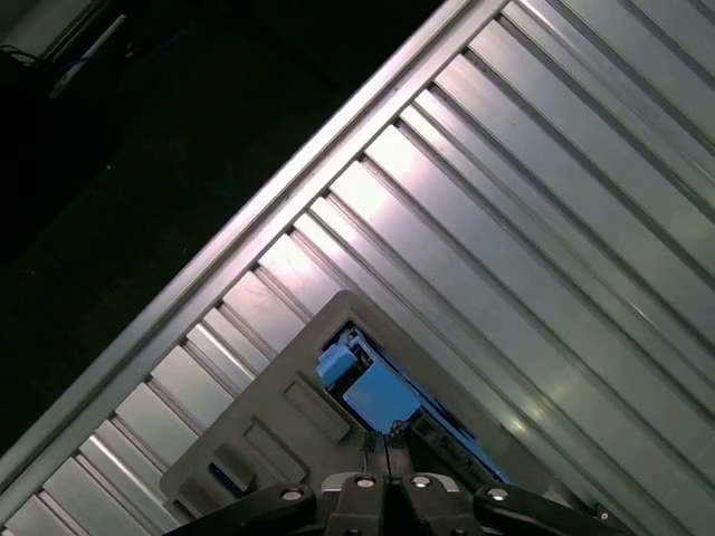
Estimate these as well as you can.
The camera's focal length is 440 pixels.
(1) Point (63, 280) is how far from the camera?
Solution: 45.0 inches
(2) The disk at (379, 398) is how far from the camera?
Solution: 7.1 inches
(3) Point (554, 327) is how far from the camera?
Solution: 13.4 inches
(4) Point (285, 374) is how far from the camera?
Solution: 13.0 inches
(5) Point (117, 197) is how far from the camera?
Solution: 45.4 inches
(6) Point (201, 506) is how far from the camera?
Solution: 12.2 inches
